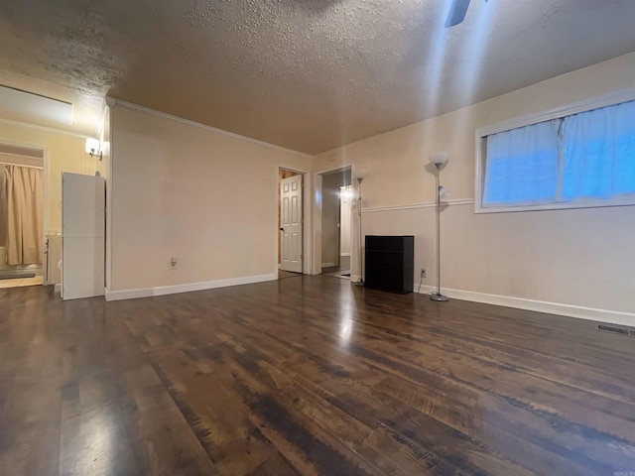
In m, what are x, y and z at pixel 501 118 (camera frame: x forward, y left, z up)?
(3.20, -2.20, 1.43)

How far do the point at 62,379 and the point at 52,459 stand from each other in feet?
2.45

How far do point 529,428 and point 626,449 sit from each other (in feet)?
0.98

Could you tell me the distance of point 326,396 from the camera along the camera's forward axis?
4.43ft

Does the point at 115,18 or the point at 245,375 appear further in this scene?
the point at 115,18

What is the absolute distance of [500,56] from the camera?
2.48 m

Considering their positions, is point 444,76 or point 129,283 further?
point 129,283

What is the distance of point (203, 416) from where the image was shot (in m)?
1.20

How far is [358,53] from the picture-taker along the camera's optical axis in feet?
7.98

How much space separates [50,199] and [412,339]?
5.93m

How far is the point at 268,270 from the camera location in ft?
16.1

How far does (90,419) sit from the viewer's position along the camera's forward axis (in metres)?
1.17

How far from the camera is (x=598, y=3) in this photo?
191 centimetres

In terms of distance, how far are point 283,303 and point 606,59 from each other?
13.3 feet

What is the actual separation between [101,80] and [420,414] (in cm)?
413

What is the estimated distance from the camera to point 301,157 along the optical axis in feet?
18.1

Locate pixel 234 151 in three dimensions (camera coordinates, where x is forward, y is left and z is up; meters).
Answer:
(4.46, 1.38, 1.44)

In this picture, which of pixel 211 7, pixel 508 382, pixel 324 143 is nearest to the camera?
pixel 508 382

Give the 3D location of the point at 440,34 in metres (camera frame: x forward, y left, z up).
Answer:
(2.20, -1.01, 1.67)

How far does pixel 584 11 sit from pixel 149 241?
484 centimetres

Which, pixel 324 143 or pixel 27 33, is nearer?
pixel 27 33

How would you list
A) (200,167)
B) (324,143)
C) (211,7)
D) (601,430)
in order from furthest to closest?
(324,143) → (200,167) → (211,7) → (601,430)

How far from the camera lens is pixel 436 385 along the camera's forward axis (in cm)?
146
